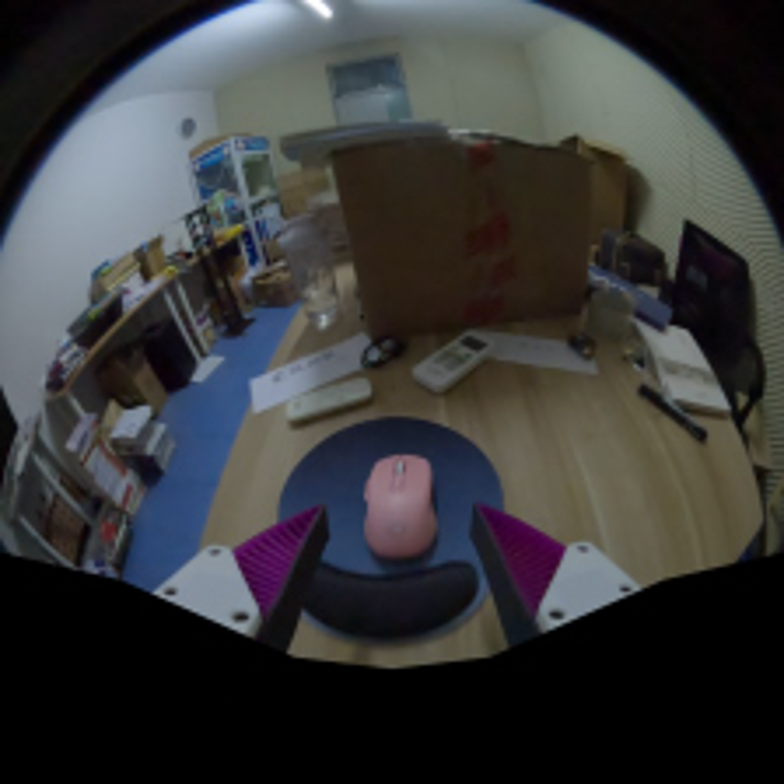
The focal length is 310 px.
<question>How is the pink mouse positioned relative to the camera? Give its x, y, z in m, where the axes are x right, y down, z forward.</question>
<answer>0.004, 0.088, 0.258</answer>
